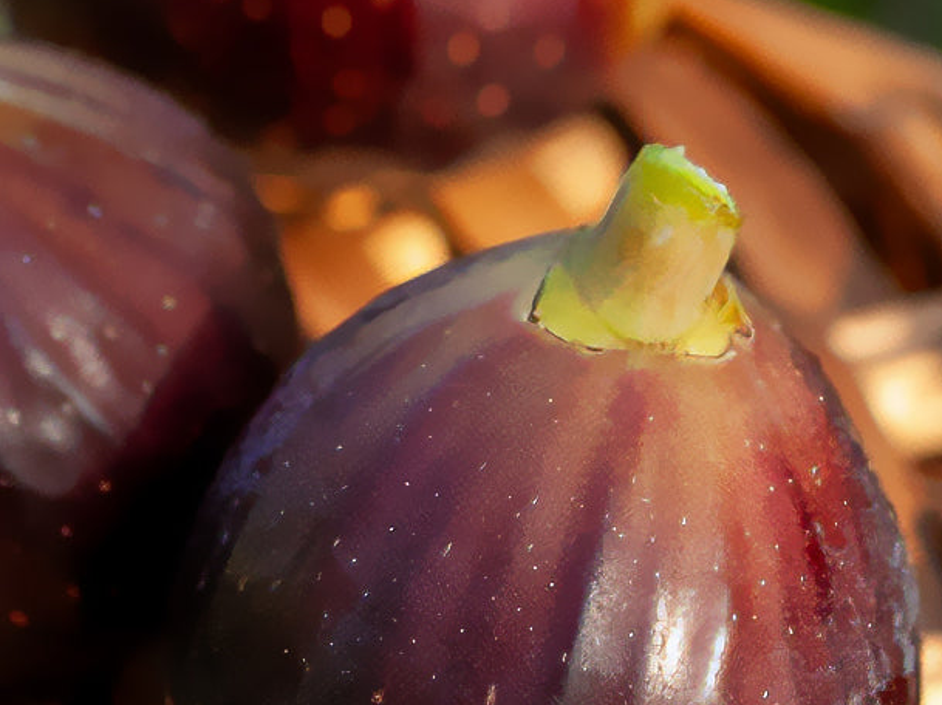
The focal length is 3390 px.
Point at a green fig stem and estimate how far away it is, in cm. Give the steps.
Pixel: (650, 266)
Edge pixels: (580, 345), (720, 183)
Span in pixels = sqrt((720 - 580)^2 + (345 - 183)^2) = 214 px
Real span: about 1.4 cm
Distance from the camera = focal length * real span / span in pixels = 3390 * 1.4 / 214 = 22.2 cm
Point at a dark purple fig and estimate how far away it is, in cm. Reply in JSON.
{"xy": [552, 622], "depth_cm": 21.7}
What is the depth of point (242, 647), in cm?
22.7
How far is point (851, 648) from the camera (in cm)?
22.3
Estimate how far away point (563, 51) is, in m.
0.290
